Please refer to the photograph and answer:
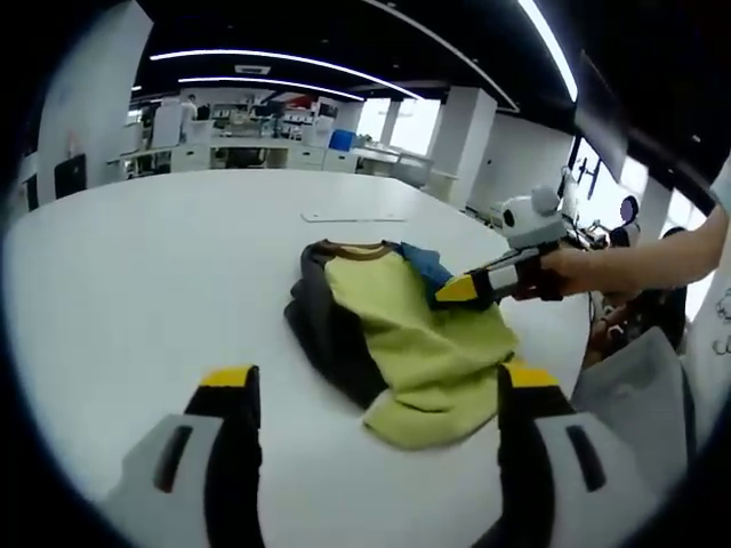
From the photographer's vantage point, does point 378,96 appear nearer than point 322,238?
No

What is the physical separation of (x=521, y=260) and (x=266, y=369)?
0.292 meters

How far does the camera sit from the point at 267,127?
14.937 feet

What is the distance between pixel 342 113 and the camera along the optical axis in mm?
6263

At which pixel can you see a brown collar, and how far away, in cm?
(356,256), 41.1 cm

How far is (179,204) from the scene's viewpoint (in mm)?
445

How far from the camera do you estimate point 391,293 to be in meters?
0.344

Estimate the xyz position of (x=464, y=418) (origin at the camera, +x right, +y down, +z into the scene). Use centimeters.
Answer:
(8.2, 14.1, 18.1)

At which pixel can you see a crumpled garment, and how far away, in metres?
(417, 337), 0.233 metres

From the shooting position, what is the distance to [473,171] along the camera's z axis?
4.242 m

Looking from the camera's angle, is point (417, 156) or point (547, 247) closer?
point (547, 247)

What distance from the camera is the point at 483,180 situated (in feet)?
15.767

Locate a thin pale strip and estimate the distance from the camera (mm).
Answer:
(354, 217), 602 mm

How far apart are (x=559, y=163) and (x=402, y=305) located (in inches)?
204.88

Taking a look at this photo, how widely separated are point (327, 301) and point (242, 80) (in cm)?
721.4

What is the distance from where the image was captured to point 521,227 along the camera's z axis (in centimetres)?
24.8

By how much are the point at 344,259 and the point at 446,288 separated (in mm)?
187

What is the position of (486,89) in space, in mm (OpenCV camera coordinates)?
(2170, -3510, 3423)

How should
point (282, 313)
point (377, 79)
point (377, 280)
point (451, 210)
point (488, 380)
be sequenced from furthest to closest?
1. point (377, 79)
2. point (451, 210)
3. point (377, 280)
4. point (282, 313)
5. point (488, 380)

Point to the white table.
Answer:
(137,263)

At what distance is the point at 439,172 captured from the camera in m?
3.655
